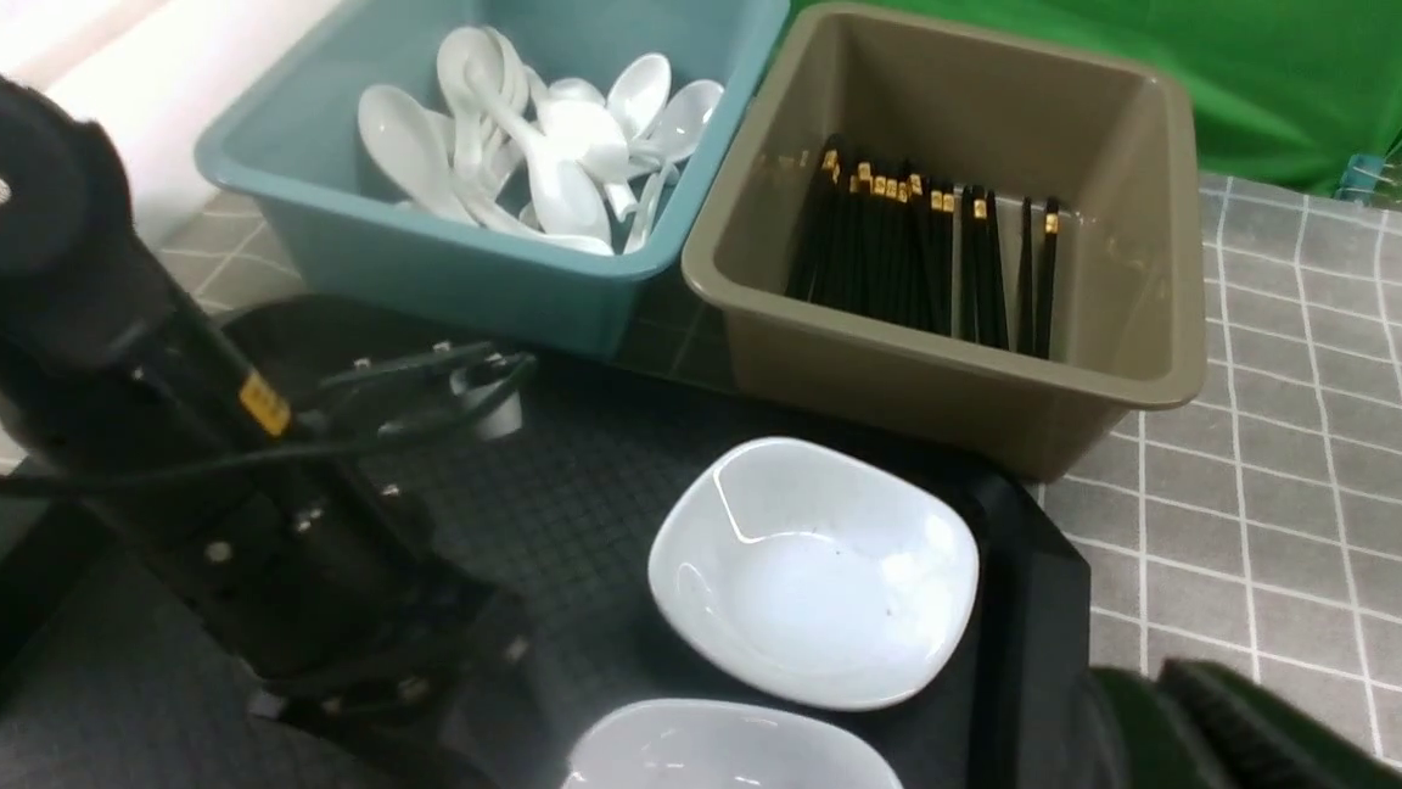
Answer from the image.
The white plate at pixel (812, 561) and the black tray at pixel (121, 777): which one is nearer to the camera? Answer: The black tray.
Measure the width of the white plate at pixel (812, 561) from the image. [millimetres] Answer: Around 128mm across.
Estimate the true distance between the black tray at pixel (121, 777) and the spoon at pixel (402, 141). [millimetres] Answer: Looks like 360mm.
